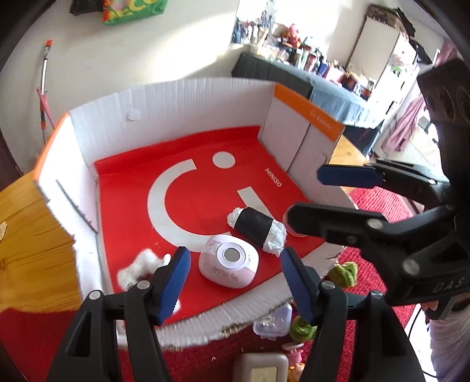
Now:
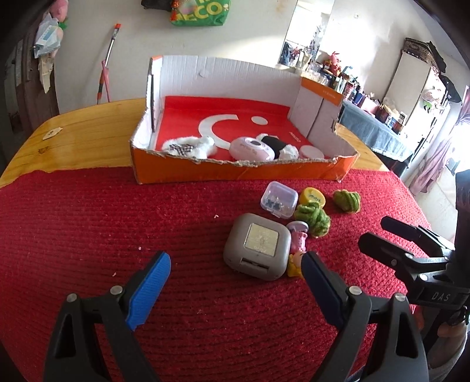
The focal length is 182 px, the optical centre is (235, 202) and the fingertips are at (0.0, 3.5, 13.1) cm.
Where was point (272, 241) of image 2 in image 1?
[272, 375]
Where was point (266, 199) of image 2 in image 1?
[258, 324]
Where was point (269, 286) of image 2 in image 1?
out of view
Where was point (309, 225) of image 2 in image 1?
[305, 342]
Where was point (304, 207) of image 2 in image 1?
[299, 329]
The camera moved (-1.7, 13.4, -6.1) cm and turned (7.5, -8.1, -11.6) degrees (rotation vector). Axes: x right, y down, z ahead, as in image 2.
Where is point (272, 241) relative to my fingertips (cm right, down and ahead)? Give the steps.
In image 1: (272, 375)
Lens distortion: too large to triangulate
Estimated depth ≈ 13.7 cm
Right of the camera = (x - centre x) · depth / focal length = (272 - 235) · 13.7 / 182 = 2.8 cm
Down from the camera = (y - centre y) · depth / focal length = (241 - 202) · 13.7 / 182 = 2.9 cm
Offset = (right, down, depth) - fingertips = (2.8, 2.9, 13.7) - (0.0, 3.5, 13.1) = (2.8, -0.6, 0.6) cm
Would the fingertips close on that exact spot? maybe
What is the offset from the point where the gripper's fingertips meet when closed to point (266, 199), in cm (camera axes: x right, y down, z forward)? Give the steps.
In image 1: (258, 324)
Lens distortion: too large to triangulate
Estimated depth ≈ 17.7 cm
Right of the camera = (x - centre x) · depth / focal length = (266 - 235) · 17.7 / 182 = 3.0 cm
Down from the camera = (y - centre y) · depth / focal length = (199 - 202) · 17.7 / 182 = -0.3 cm
Offset = (right, down, depth) - fingertips = (3.0, -0.3, 17.7) - (0.0, 3.5, 13.1) = (3.0, -3.8, 4.6) cm
Would the fingertips close on that exact spot? no
